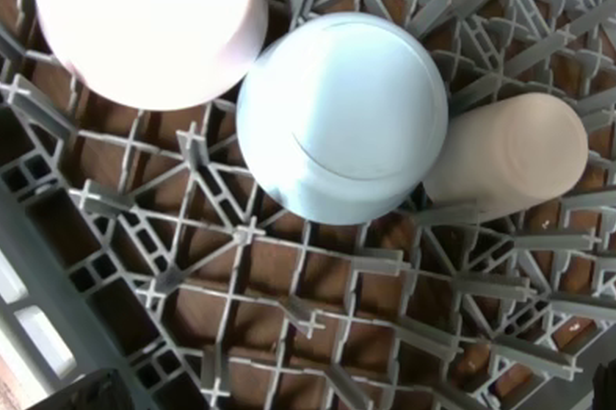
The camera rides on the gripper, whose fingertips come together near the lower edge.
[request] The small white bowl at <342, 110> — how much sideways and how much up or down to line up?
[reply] Left 0.6 cm, up 0.7 cm
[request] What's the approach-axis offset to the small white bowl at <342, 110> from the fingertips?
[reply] 17.9 cm
